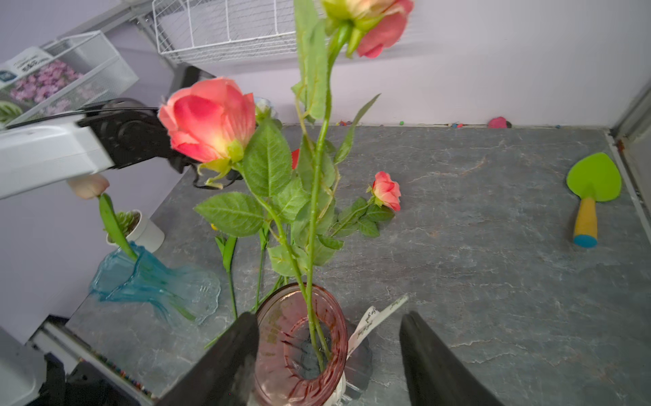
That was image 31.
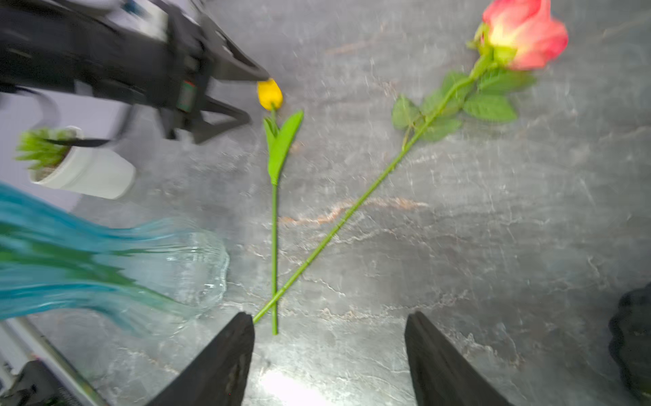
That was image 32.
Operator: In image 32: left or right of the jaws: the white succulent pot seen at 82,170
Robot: Left.
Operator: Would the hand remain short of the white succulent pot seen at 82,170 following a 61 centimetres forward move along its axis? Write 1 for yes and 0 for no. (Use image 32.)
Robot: 0
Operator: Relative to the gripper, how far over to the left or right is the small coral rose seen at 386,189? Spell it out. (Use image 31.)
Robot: Twelve centimetres right.
